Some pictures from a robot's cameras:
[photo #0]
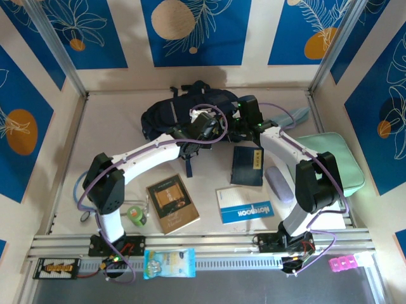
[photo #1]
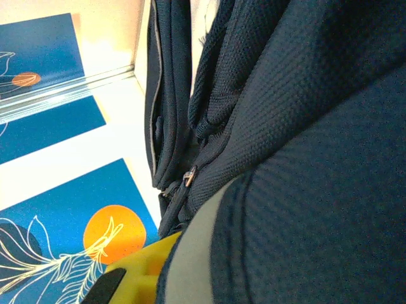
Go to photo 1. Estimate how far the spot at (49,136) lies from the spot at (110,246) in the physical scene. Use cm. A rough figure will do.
34 centimeters
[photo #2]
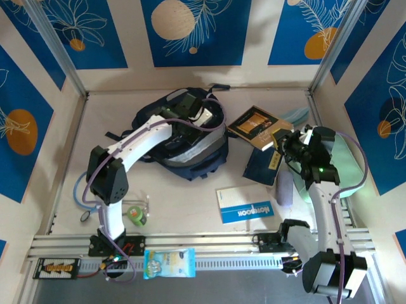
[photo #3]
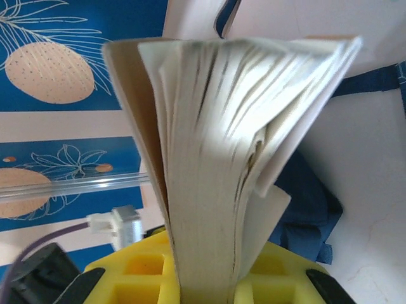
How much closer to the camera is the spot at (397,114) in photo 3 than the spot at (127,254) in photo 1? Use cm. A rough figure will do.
43 centimeters
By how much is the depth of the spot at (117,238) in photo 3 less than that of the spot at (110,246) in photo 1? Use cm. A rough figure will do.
37 centimeters
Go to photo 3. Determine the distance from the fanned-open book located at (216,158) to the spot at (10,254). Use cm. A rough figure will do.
99 centimeters
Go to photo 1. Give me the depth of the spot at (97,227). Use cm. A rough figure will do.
66 centimeters
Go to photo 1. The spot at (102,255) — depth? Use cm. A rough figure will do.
65 centimeters
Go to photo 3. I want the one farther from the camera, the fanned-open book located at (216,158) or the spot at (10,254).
the spot at (10,254)
